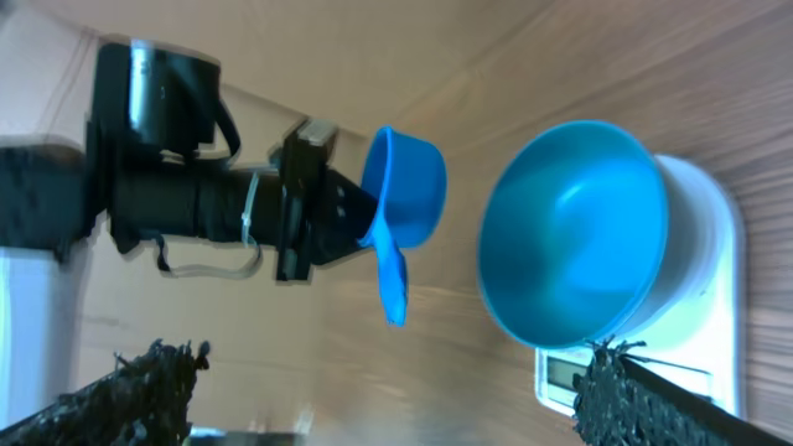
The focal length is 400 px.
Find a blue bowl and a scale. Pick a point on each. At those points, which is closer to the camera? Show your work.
Blue bowl: at (576, 217), depth ≈ 34.9 cm
Scale: at (692, 330), depth ≈ 26.4 cm
Comparison: 26.4 < 34.9
Answer: scale
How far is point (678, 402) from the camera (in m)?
0.07
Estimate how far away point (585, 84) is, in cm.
42.1
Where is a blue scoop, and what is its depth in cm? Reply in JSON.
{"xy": [403, 181], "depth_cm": 25.4}
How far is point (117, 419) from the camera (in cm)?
6.9
